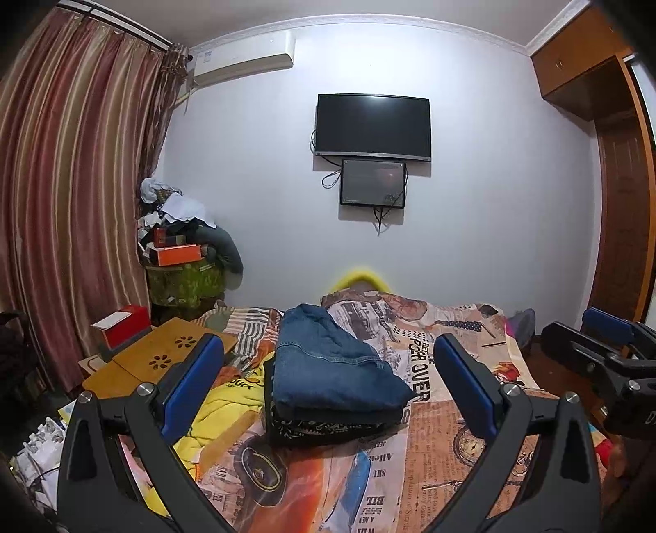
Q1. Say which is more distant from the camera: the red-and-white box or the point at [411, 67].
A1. the point at [411, 67]

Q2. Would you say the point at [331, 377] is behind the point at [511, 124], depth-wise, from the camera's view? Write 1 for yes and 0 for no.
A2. 0

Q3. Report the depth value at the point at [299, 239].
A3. 5 ft

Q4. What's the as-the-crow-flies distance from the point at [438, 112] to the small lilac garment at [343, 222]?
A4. no small lilac garment in view

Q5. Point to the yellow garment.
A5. [230, 406]

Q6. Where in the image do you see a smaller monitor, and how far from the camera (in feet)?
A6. [373, 183], 5 ft

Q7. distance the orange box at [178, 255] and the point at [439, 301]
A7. 6 ft

